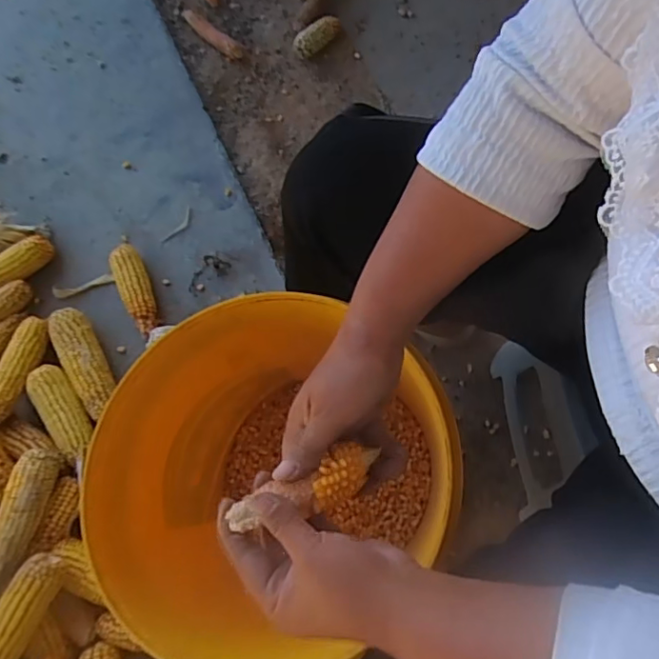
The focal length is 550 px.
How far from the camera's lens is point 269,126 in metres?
0.95

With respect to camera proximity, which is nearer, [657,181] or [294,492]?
[657,181]

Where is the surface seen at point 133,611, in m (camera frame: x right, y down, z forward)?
(-0.146, 0.214, 0.473)

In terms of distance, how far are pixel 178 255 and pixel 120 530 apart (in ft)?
1.66

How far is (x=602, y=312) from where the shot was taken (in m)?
0.36

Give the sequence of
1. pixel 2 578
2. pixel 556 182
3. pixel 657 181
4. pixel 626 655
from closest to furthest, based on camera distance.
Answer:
pixel 657 181 < pixel 626 655 < pixel 556 182 < pixel 2 578

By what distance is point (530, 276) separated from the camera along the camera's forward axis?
0.43 metres

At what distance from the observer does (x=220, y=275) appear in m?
0.90

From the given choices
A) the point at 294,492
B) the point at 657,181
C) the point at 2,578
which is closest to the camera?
the point at 657,181

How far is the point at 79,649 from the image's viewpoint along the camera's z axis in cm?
78.1

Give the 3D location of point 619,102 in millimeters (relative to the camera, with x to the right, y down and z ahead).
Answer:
(166, -130, 285)

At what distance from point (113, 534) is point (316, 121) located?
2.316 feet

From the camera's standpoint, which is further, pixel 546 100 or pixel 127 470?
pixel 127 470

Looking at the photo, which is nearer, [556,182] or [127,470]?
[556,182]

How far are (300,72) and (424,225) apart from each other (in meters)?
0.74

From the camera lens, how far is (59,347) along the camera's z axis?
0.86m

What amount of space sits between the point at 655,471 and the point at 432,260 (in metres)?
0.19

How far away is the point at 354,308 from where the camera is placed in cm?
38.4

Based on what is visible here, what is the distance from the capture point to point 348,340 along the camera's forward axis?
38.0 cm

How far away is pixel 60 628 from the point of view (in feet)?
2.61

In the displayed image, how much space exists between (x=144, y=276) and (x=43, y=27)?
0.58m

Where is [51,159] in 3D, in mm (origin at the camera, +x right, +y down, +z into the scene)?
(-473, -302, 1004)

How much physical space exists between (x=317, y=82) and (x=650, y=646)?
932 mm
